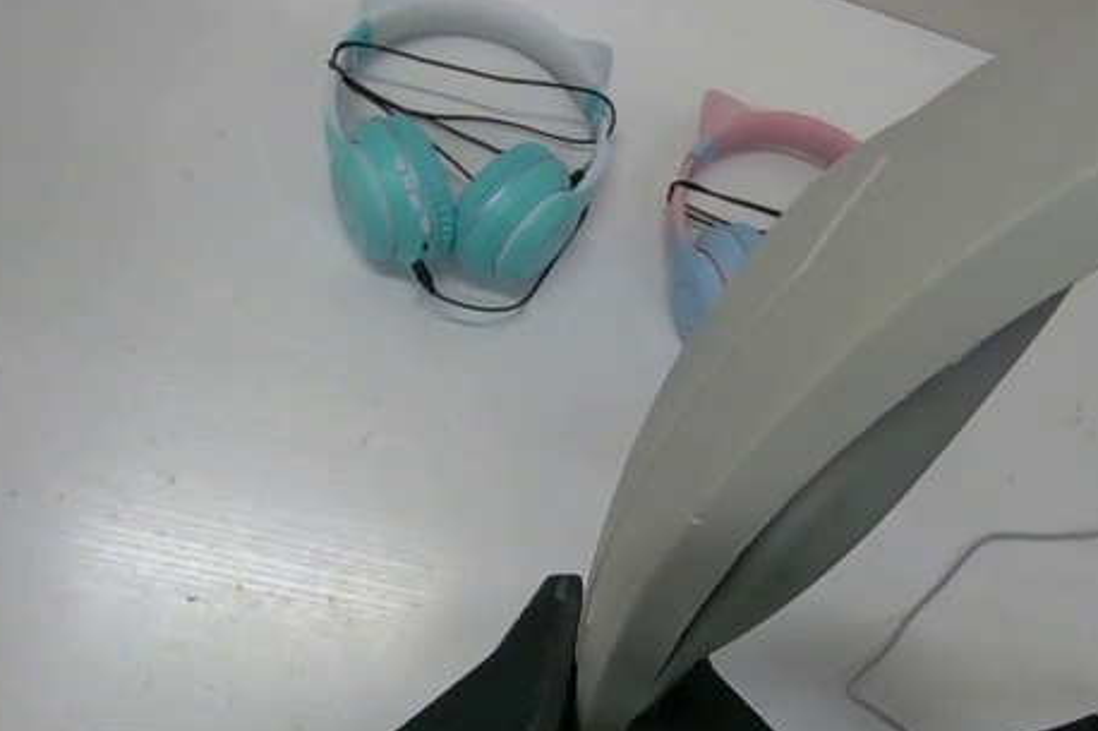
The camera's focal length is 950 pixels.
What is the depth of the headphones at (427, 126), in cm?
60.0
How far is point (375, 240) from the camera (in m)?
0.550
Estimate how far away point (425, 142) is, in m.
0.544
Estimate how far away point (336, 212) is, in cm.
59.5
